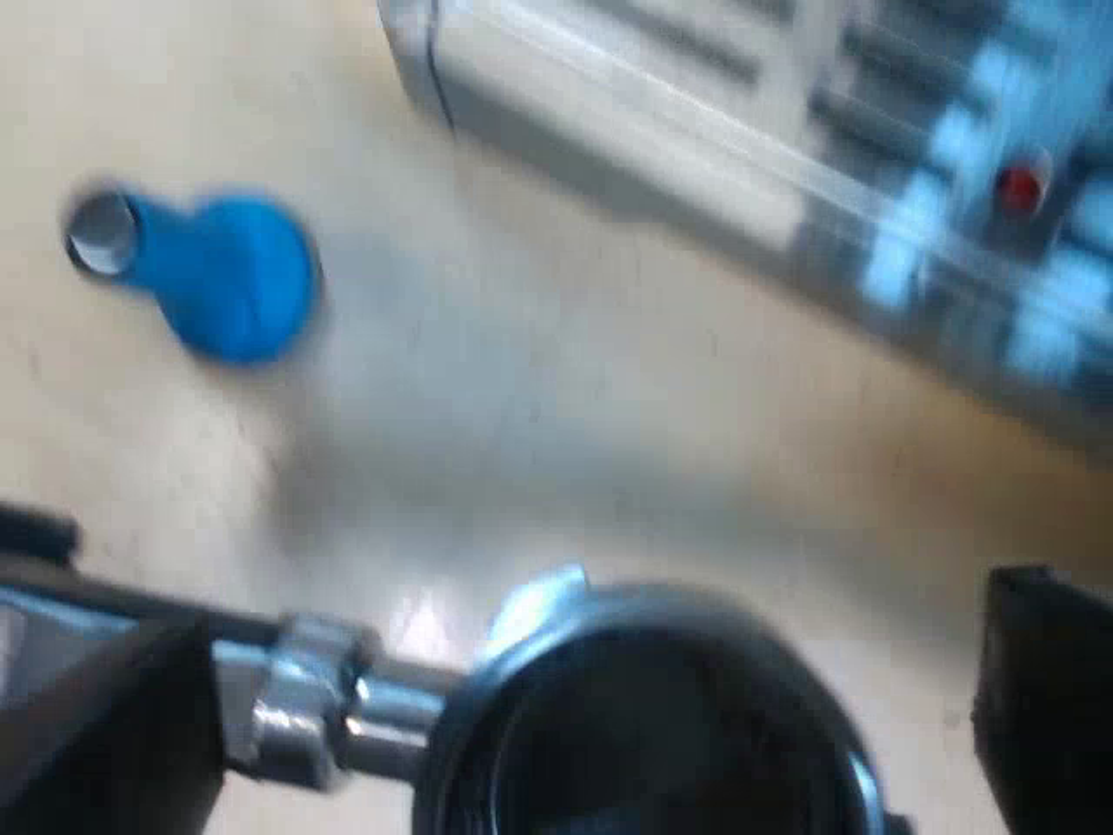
Quick one: depth of the blue tamper? Reply in plain English. Answer: Close to 29.8 centimeters.
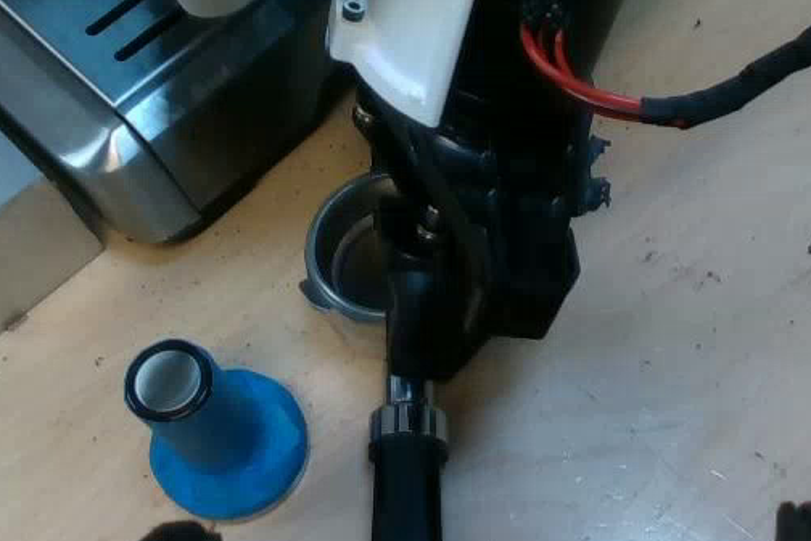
Quick one: depth of the coffee machine? Reply in plain English. Answer: Close to 31.6 centimeters.
